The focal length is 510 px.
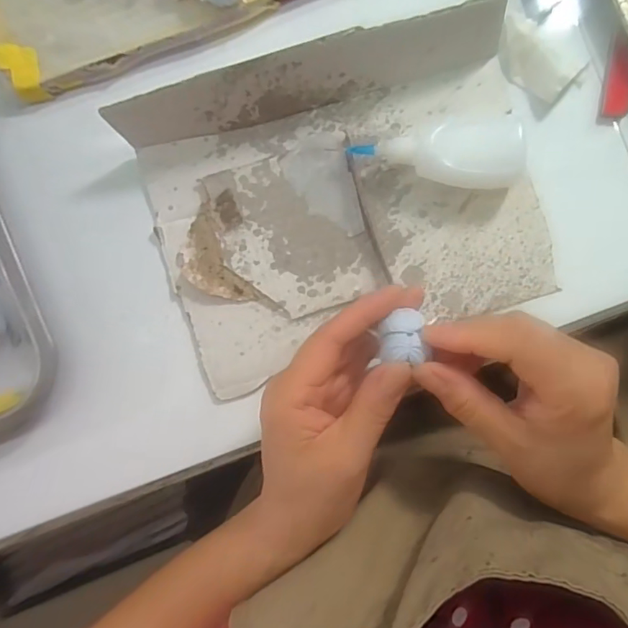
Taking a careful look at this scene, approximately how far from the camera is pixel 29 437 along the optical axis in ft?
1.154

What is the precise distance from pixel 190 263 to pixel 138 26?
0.523ft

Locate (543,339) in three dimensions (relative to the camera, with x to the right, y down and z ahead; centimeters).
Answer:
(10.7, 1.1, 22.5)

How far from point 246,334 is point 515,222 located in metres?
0.185

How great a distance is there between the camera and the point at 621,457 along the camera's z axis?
0.259m

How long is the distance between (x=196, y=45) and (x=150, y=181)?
0.092 meters

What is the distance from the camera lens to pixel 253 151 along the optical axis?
32.6cm

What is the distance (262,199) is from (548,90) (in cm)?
19.2

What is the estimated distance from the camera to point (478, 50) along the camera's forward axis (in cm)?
29.8

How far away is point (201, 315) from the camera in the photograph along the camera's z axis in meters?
0.332

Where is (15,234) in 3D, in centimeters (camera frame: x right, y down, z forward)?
(-17.5, -4.9, 32.9)

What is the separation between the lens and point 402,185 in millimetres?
318

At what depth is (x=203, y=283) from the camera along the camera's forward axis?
1.069ft

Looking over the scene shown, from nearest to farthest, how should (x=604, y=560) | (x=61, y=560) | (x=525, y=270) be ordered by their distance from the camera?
(x=604, y=560) → (x=525, y=270) → (x=61, y=560)

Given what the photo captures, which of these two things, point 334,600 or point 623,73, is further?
point 623,73

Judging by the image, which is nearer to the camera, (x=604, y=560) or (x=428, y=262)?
(x=604, y=560)

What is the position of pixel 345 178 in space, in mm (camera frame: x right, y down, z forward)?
(22, -86, 318)

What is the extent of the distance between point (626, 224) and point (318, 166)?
0.673ft

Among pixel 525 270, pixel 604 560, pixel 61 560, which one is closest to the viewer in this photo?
pixel 604 560

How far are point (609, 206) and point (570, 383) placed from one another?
0.550 ft

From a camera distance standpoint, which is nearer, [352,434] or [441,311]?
[352,434]

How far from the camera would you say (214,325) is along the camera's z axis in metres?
0.331

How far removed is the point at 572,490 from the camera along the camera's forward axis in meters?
0.234
